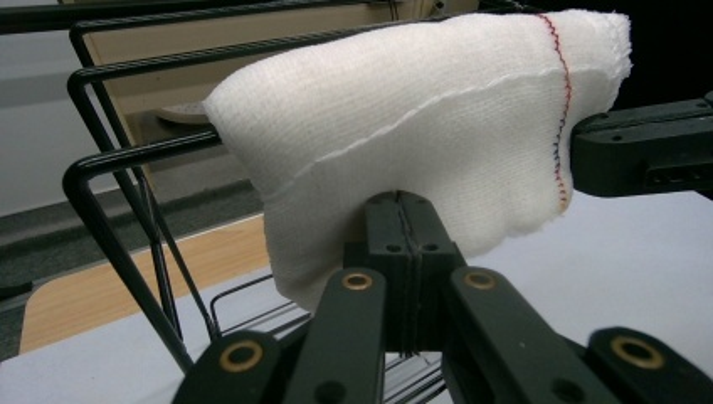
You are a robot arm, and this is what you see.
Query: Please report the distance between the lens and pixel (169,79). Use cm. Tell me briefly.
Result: In this image, the depth of pixel (169,79) is roughly 119.9 centimetres.
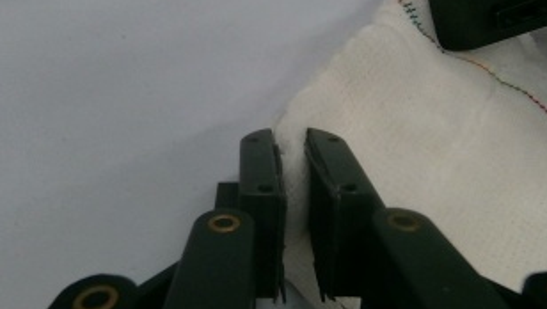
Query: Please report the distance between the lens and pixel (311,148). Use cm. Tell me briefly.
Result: In this image, the depth of pixel (311,148) is roughly 9.0 centimetres.
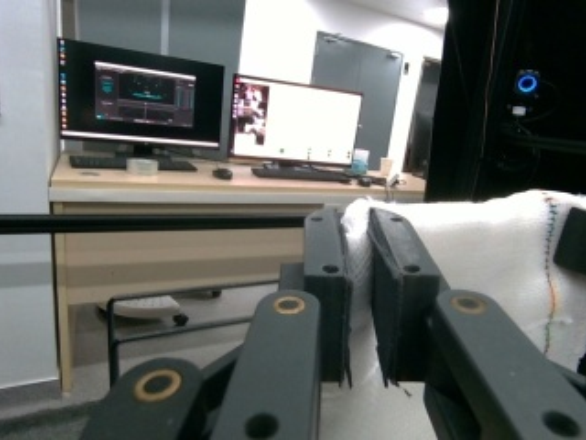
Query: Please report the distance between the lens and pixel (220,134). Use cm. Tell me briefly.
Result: In this image, the depth of pixel (220,134) is roughly 178.1 centimetres.
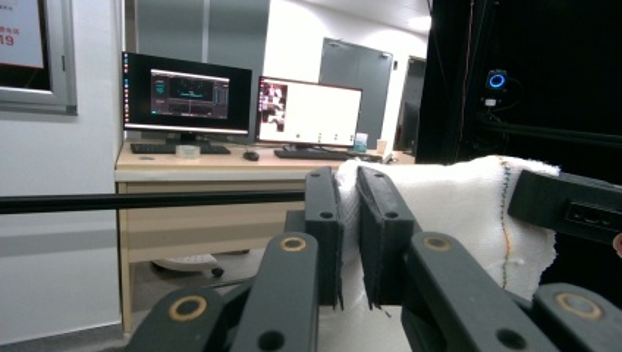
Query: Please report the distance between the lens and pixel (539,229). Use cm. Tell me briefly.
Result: In this image, the depth of pixel (539,229) is roughly 15.3 centimetres.
